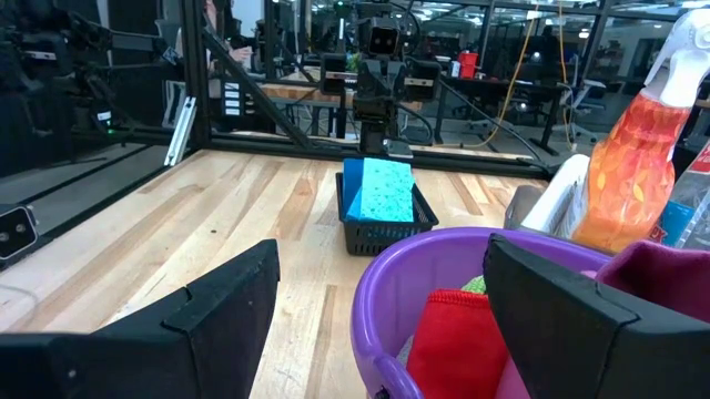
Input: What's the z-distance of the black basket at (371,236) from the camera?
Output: approximately 419 mm
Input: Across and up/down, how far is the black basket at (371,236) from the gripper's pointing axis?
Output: right 10 mm and down 135 mm
